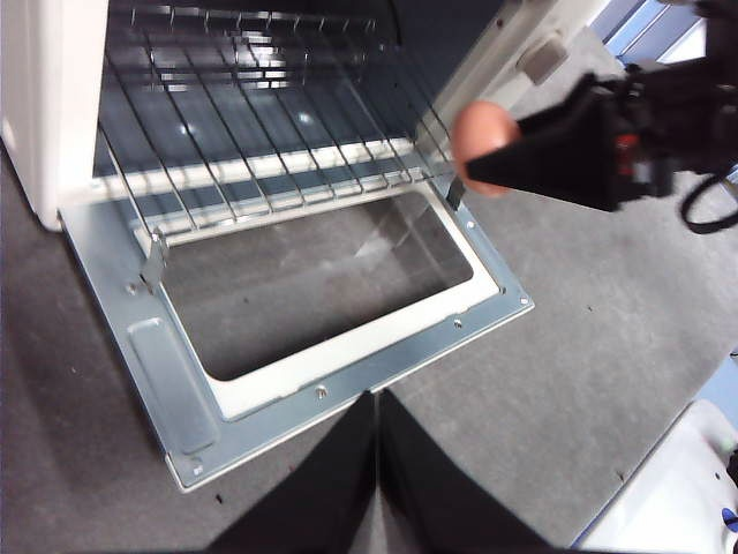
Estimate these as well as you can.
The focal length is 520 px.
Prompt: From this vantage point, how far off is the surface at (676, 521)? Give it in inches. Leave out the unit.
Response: 16.8

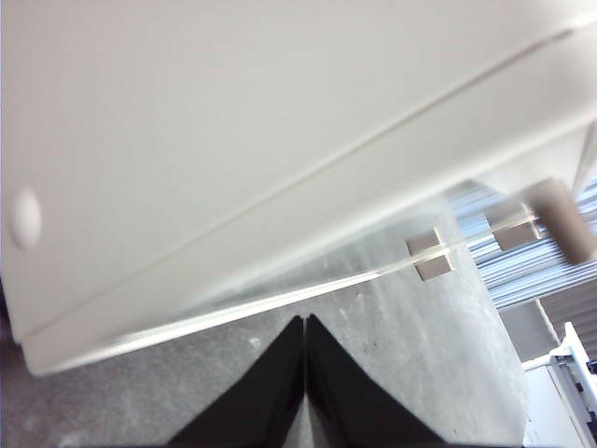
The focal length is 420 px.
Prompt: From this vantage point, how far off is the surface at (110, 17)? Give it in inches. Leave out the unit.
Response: 4.5

